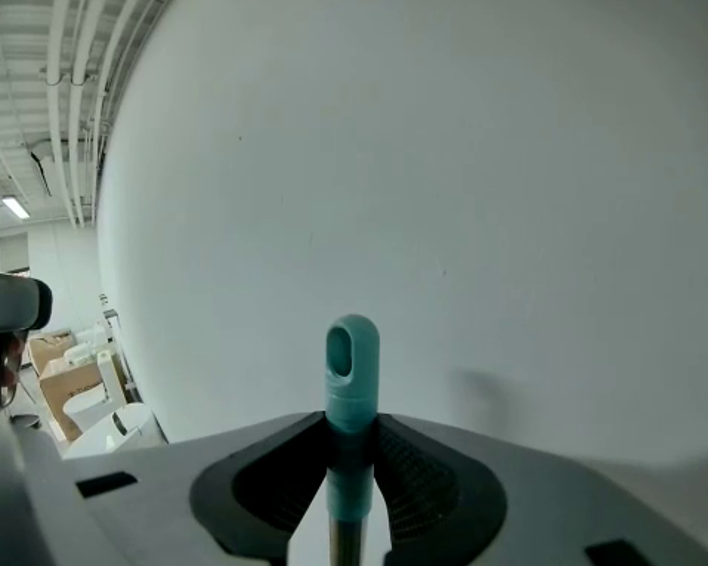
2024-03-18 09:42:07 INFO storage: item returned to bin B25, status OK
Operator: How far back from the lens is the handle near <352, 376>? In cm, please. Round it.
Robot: 10 centimetres
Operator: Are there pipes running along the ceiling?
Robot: Yes, several pale pipes run along the ceiling at the upper left.
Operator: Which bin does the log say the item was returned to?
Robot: The item was returned to bin B25.
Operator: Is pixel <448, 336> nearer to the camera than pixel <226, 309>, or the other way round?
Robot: pixel <448, 336>
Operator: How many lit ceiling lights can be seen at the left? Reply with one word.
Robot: One
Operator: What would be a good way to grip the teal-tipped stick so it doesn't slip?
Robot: Firmly around its teal grip
